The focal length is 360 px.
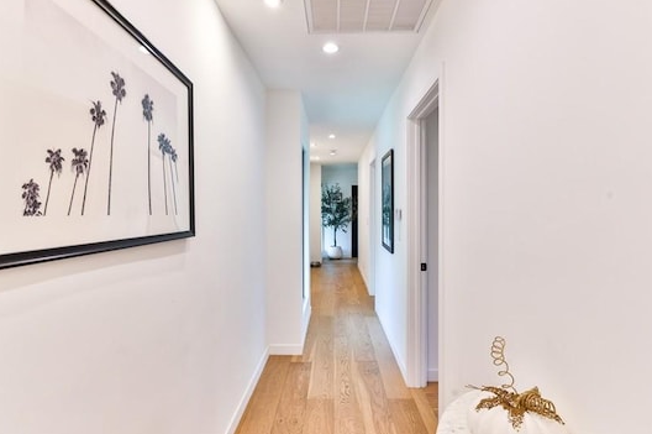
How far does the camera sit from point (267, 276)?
3.35m

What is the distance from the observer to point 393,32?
2189mm

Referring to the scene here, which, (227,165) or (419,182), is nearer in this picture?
(227,165)

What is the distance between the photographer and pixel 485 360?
4.43 ft

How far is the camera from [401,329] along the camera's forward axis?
2.98 m

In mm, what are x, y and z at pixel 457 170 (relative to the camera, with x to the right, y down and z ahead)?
(616, -219, 1662)

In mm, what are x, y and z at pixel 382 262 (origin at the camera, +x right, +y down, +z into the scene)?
(665, 534, 4228)

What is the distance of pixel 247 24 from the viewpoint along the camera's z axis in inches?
83.2

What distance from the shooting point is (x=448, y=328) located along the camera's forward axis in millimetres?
1808

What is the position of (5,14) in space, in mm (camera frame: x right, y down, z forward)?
(-602, -382, 700)

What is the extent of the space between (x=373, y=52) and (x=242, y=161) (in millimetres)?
1170

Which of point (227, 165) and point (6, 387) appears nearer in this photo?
point (6, 387)

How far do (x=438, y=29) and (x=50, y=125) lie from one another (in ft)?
6.02

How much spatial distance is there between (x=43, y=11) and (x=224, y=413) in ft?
6.44

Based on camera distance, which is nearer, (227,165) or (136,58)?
(136,58)

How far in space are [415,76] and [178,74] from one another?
1627 millimetres

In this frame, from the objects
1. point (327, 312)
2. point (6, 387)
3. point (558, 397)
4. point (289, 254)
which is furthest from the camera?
point (327, 312)

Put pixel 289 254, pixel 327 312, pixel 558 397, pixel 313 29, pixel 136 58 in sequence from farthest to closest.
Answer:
pixel 327 312 → pixel 289 254 → pixel 313 29 → pixel 136 58 → pixel 558 397

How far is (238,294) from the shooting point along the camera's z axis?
2.36 meters

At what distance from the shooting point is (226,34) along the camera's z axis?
6.88 feet

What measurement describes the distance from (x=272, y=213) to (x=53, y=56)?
2587 mm

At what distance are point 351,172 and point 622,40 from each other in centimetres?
867

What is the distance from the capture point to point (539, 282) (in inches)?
38.4
